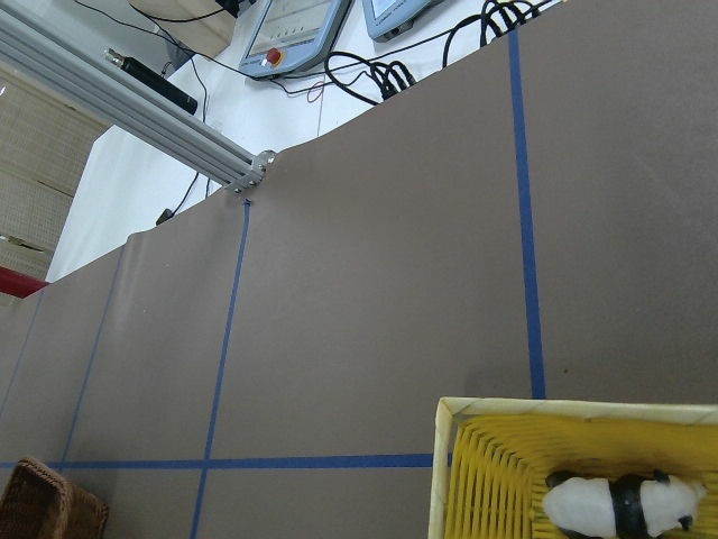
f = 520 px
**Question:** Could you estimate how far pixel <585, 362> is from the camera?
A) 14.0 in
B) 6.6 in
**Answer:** A)

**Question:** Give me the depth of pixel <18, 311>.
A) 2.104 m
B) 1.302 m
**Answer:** B)

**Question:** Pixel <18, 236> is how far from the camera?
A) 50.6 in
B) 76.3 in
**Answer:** B)

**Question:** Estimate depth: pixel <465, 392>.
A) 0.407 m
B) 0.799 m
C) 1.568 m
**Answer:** A)

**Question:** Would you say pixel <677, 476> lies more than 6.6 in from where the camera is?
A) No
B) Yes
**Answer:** B)

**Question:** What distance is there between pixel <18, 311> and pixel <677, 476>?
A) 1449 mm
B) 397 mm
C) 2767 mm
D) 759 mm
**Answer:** A)

